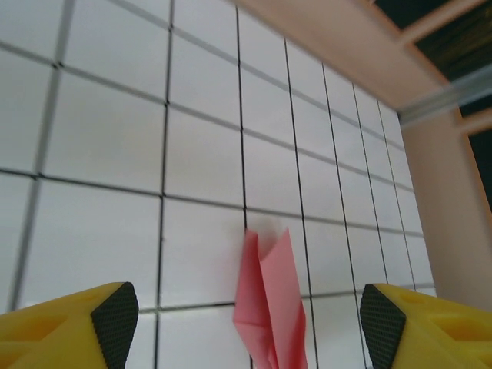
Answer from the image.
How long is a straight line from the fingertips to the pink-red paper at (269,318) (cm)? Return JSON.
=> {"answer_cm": 26}
